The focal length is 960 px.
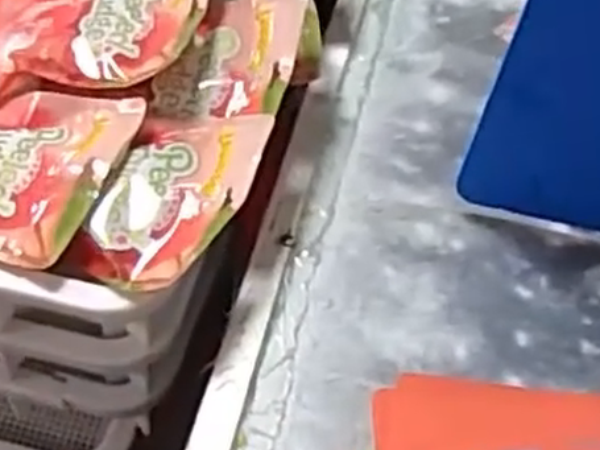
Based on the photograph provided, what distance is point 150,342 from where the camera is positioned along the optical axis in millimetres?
645

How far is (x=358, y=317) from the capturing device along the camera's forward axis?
64.1cm

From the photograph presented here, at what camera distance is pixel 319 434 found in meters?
0.579

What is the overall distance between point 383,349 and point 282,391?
7.5 cm

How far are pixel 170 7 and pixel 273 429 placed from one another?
32.8 cm

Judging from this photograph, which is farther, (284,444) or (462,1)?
(462,1)

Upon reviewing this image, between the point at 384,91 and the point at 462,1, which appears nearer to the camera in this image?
the point at 384,91

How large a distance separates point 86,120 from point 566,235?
14.04 inches

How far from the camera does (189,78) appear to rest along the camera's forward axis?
697 mm

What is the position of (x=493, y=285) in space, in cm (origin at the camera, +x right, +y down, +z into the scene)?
(13.4, 4.3, 68.0)

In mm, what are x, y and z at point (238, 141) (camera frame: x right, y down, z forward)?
(-42, -55, 645)

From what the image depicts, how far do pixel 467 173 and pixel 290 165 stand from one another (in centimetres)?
13.0

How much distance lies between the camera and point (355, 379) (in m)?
0.606

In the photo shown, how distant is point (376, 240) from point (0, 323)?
271 millimetres

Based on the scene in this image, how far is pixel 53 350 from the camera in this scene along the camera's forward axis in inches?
24.96

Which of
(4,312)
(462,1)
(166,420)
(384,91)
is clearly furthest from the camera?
(462,1)

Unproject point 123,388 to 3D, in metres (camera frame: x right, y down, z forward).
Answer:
(-0.129, 0.119, 0.683)

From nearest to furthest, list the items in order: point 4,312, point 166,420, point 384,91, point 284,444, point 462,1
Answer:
point 284,444
point 4,312
point 166,420
point 384,91
point 462,1

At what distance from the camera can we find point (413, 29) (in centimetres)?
86.8

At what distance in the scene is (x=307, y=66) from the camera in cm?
72.8

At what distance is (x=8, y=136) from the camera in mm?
651

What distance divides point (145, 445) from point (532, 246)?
0.327 m

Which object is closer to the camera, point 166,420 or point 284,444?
point 284,444
